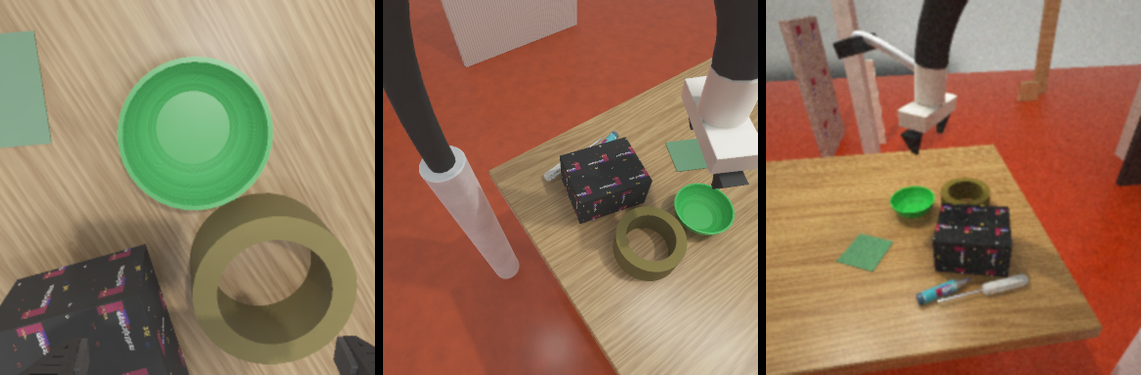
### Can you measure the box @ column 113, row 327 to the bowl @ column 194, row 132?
From the box @ column 113, row 327 to the bowl @ column 194, row 132 it is 13.7 cm.

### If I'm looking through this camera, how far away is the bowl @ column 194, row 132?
Seen from the camera, the bowl @ column 194, row 132 lies at a depth of 31.7 cm.

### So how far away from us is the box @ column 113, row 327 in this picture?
In camera coordinates, the box @ column 113, row 327 has a depth of 28.0 cm.

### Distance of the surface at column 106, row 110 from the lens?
The distance between the lens and the surface at column 106, row 110 is 31.4 cm.

